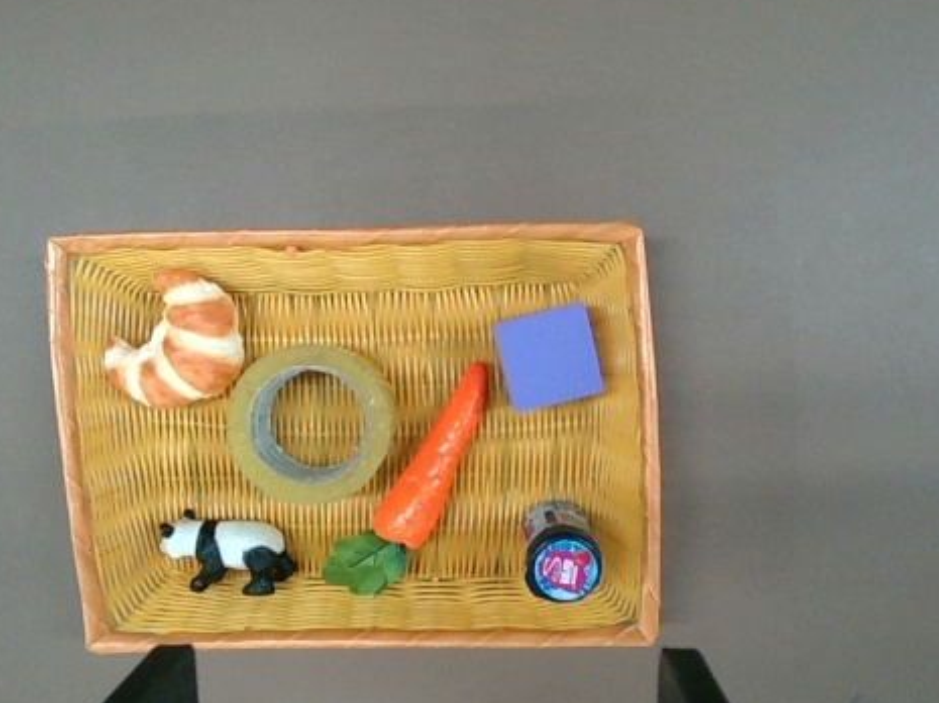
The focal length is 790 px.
1. If the gripper pushed the tape sideways away from itself, which way would the tape slide, left or right, from the camera's view?
Left
2. Without any mirroring error, which side of the gripper does the tape show up on in the camera image, right or left?
Left
